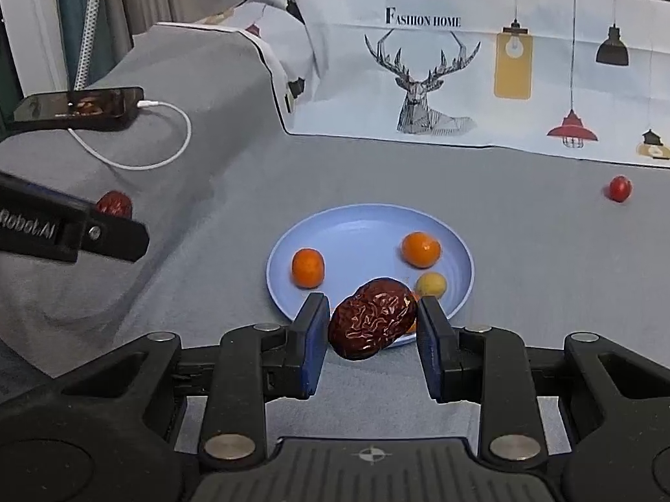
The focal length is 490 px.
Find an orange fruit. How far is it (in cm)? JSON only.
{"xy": [419, 248], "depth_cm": 47.1}
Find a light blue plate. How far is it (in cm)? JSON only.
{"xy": [358, 239], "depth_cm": 51.2}
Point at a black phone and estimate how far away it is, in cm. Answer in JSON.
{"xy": [88, 108], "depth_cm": 43.8}
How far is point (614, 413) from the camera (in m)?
0.062
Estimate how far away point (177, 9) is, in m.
1.105
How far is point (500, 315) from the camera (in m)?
0.423
